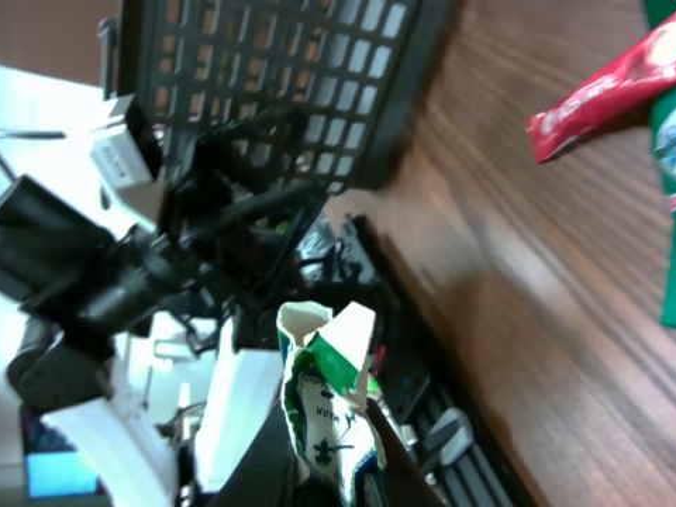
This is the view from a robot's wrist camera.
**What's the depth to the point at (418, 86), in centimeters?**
Roughly 45.9 cm.

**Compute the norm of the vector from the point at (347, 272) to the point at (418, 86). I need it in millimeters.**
Roughly 208 mm.

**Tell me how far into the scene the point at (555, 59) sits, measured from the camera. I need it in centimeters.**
Roughly 30.5 cm.

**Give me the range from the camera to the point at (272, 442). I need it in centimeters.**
Roughly 7.1 cm.

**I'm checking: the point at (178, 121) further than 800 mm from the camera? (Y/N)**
N.

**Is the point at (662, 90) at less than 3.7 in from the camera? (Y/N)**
N.

